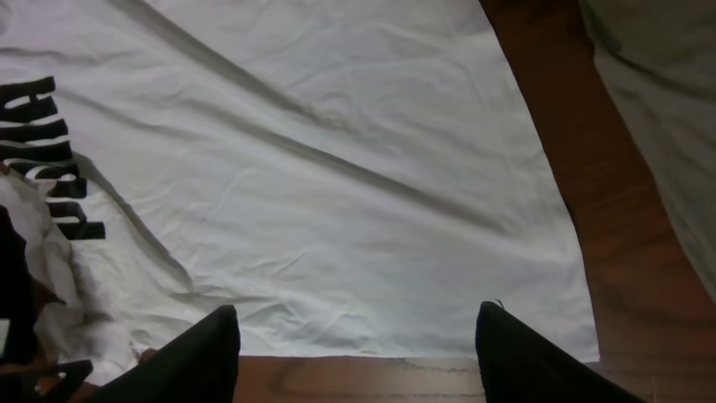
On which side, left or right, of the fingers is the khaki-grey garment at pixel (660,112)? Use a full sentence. In the photo, the khaki-grey garment at pixel (660,112) is found to the right of the gripper.
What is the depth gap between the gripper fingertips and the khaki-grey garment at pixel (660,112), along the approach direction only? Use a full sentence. The fingertips would come level with the khaki-grey garment at pixel (660,112) after a forward move of 15.2 cm.
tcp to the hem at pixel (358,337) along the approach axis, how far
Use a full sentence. The axial distance from the jaws to the hem at pixel (358,337) is 17.1 cm.
